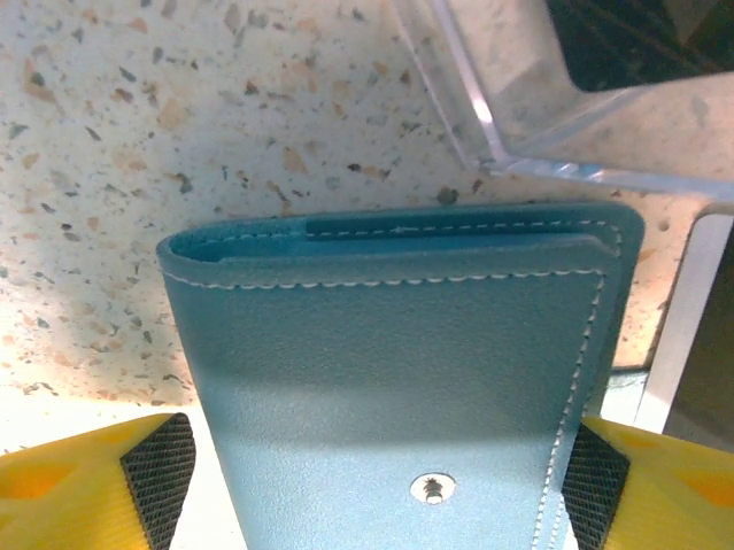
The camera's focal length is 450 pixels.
viewer distance to the card holder seen at [391, 356]: 7.0 cm
the spot at [412, 354] camera depth: 7.0 cm
the spot at [710, 26] depth value: 4.6 cm
